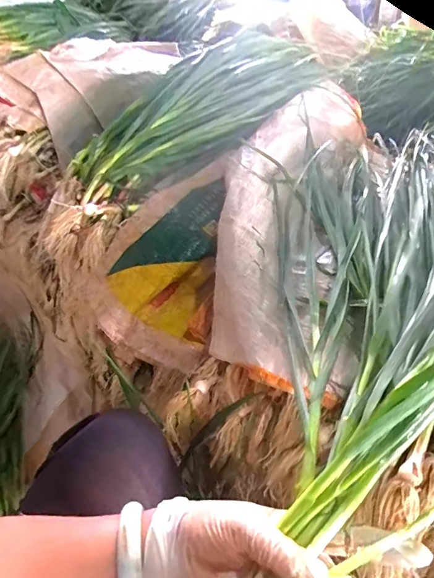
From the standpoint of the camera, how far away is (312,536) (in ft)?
0.836

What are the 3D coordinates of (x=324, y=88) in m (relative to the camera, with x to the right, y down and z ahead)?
(0.216, -0.402, 0.813)

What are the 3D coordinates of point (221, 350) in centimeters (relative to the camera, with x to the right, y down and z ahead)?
(0.6, 7.5, 49.6)

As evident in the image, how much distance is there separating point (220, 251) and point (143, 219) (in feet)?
0.510

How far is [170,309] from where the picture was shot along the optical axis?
2.013ft

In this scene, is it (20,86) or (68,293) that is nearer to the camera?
(68,293)

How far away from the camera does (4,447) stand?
0.812 m

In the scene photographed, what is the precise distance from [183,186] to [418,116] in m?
0.715

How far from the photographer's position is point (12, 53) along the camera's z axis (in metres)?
1.176

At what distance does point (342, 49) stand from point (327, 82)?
503mm

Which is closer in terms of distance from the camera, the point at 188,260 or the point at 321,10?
the point at 188,260

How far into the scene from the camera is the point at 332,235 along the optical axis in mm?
541

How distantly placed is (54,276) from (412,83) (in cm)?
97.8

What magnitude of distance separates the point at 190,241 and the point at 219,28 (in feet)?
3.285

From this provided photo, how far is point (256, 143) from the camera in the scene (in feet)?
2.109

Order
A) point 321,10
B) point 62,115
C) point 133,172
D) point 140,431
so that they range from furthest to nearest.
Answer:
point 321,10 > point 62,115 > point 133,172 > point 140,431

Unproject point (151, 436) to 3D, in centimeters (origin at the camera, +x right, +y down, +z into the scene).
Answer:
(-6.9, 15.7, 43.0)

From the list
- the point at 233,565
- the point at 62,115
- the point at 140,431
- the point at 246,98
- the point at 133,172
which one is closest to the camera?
the point at 233,565

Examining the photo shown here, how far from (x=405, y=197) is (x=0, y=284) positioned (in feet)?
3.357

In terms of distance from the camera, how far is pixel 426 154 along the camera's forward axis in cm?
66.1

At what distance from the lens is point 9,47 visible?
1.171 m

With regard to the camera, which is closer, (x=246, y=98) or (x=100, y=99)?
(x=246, y=98)

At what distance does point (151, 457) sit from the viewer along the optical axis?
40.6 cm
